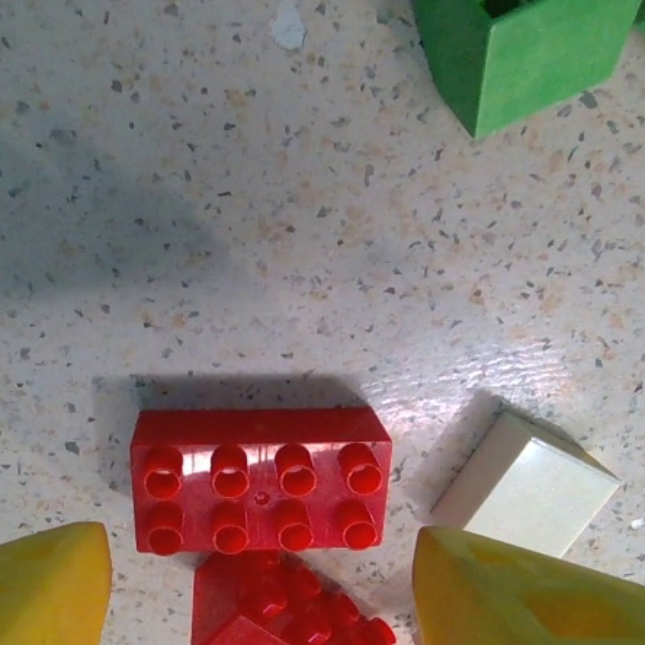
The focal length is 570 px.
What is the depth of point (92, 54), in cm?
12.3
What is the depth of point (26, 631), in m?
0.063
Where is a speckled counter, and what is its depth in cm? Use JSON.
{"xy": [7, 218], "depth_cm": 13.3}
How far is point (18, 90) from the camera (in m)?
0.125
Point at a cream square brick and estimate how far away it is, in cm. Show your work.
Position in the image: (525, 501)
Opposite edges: (468, 460), (577, 538)
Apparent span = √((577 − 468)² + (538 − 460)²) = 134 px
Actual span ≈ 3.7 cm
Distance = focal length × actual span / apparent span = 570 × 3.7 / 134 = 15.7 cm
